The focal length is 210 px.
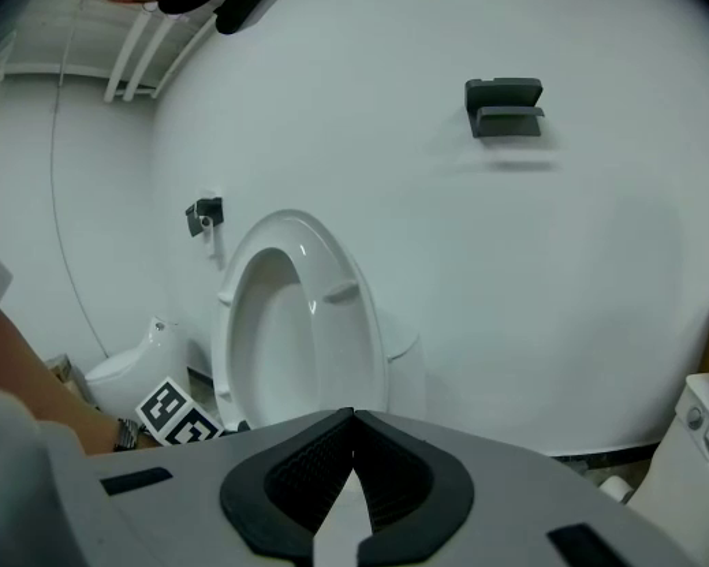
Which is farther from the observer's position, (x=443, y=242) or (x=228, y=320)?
(x=443, y=242)

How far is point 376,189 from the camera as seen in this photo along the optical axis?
0.53 metres

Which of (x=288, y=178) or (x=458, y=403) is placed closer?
(x=458, y=403)

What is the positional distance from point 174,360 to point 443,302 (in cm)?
133.4

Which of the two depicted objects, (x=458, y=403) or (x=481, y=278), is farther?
(x=458, y=403)

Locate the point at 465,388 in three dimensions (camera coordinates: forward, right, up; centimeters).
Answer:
(49.5, 31.7, -29.2)

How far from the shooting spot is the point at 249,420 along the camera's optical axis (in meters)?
0.34

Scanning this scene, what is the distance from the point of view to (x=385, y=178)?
1.681 ft

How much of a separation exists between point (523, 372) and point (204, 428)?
2.238ft

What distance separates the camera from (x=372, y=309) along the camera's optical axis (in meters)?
0.25

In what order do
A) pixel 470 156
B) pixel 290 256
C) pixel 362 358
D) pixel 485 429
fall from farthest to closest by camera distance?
pixel 485 429 → pixel 470 156 → pixel 290 256 → pixel 362 358

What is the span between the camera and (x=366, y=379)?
0.798 ft

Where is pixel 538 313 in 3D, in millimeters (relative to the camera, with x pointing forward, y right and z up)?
(396, 446, -59)

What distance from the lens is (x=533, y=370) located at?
0.41 metres

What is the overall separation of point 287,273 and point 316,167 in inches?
16.86

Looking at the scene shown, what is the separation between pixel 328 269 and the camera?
25.8 centimetres

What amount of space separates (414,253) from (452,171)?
221mm

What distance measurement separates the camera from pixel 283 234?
30.1cm

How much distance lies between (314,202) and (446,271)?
0.42 metres

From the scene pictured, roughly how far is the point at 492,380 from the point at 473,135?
2.050 feet

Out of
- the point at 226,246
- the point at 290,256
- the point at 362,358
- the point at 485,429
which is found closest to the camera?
the point at 362,358

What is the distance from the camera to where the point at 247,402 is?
0.36m

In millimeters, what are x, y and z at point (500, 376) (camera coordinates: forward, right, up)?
(448, 396, -239)
